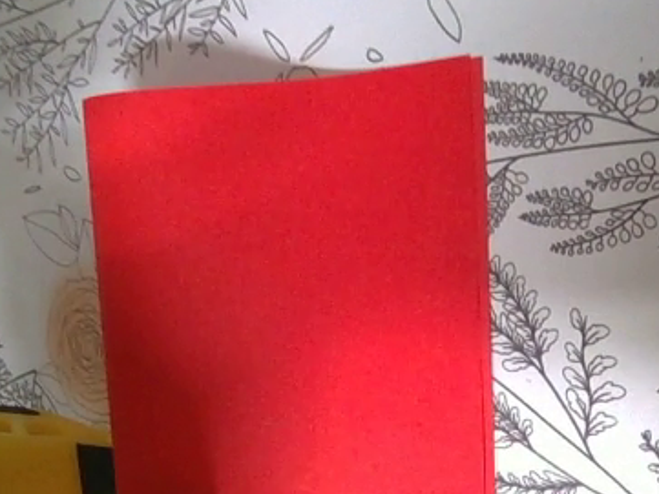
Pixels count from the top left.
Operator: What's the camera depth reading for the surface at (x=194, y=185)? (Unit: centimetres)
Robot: 15.2 centimetres
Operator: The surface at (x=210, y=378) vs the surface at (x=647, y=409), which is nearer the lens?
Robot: The surface at (x=647, y=409)
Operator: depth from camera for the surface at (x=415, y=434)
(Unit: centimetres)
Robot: 13.9 centimetres
